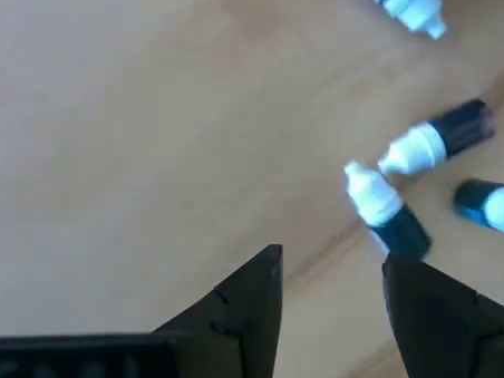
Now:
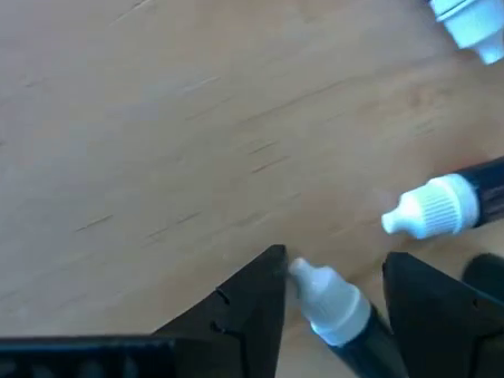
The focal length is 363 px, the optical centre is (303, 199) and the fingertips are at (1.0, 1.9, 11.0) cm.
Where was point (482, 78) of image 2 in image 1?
[437, 49]
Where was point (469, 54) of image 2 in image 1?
[422, 34]
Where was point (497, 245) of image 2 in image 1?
[474, 170]
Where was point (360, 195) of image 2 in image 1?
[360, 150]
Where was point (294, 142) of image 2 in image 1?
[307, 123]
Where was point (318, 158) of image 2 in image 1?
[325, 130]
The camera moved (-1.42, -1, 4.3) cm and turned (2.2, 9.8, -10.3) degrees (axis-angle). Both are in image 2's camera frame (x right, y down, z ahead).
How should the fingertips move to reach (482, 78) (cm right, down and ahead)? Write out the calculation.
Same point in image 1: (437, 49)
Lens distortion: small
Without the rotation = (437, 49) rotated by (-2.2, -9.8, 10.3) degrees = (390, 91)
Disparity in x = 390 - 482 = -92 px
Pixels from centre = 390 - 303 = 87 px
Depth = (focal length * move right - pixels from centre * move ahead) / disparity = (363 * (-1.42) - 87 * 4.3) / (-92) = (-515.46 - 374.1) / (-92) = -889.56 / (-92) = 9.7 cm
Right of the camera = (x - centre x) * depth / focal length = (482 - 303) * 9.7 / 363 = 4.8 cm
Down from the camera = (y - centre y) * depth / focal length = (78 - 199) * 9.7 / 363 = -3.2 cm
From the fingertips = (right, down, depth) - fingertips = (4.8, -3.2, 9.7) - (1.0, 1.9, 11.0) = (3.8, -5.1, -1.3) cm
Between the fingers? no
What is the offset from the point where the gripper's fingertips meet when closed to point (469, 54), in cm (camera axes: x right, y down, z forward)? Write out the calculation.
Same point in image 1: (422, 34)
Lens distortion: small
Without the rotation = (422, 34) rotated by (-2.2, -9.8, 10.3) degrees = (380, 74)
Disparity in x = 380 - 469 = -89 px
Pixels from centre = 380 - 303 = 77 px
Depth = (focal length * move right - pixels from centre * move ahead) / disparity = (363 * (-1.42) - 77 * 4.3) / (-89) = (-515.46 - 331.1) / (-89) = -846.56 / (-89) = 9.5 cm
Right of the camera = (x - centre x) * depth / focal length = (469 - 303) * 9.5 / 363 = 4.3 cm
Down from the camera = (y - centre y) * depth / focal length = (54 - 199) * 9.5 / 363 = -3.8 cm
From the fingertips = (right, down, depth) - fingertips = (4.3, -3.8, 9.5) - (1.0, 1.9, 11.0) = (3.3, -5.7, -1.5) cm
Between the fingers? no
